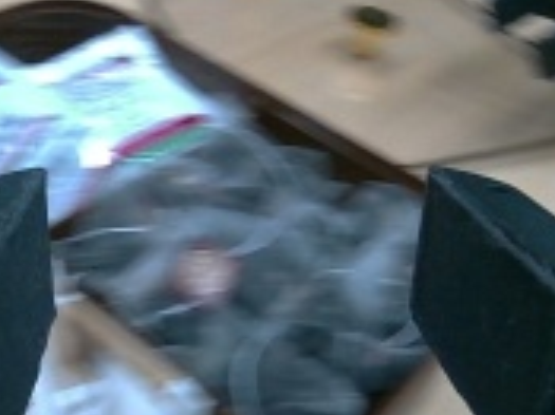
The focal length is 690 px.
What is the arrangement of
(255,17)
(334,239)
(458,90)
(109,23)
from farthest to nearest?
1. (255,17)
2. (458,90)
3. (109,23)
4. (334,239)

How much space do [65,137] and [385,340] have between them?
14.8 cm

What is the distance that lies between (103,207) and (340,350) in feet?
0.31

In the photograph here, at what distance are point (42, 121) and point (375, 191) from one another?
5.40 inches

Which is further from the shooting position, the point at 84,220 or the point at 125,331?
the point at 84,220

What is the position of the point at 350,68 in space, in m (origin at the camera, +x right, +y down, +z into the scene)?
(0.046, -0.091, 0.465)

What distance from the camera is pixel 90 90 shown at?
0.30 m

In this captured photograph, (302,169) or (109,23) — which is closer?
(302,169)

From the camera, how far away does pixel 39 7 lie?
0.33 m

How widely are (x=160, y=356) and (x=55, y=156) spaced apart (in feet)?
0.35

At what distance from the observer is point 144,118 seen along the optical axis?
0.30m

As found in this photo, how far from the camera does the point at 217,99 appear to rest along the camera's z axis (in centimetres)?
30.5

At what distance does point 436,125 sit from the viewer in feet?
1.41

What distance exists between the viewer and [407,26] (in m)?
0.53

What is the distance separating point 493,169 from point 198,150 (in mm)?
197

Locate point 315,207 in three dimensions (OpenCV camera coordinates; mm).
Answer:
(13, 0, 265)

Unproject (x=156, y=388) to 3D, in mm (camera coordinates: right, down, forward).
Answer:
(-35, 52, 192)

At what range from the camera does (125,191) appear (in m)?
0.25

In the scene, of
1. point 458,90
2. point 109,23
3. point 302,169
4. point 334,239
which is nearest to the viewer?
point 334,239

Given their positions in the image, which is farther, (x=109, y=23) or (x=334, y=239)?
(x=109, y=23)

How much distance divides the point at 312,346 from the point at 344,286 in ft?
0.10

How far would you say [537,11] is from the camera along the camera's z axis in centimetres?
41.3

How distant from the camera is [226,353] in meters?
0.21
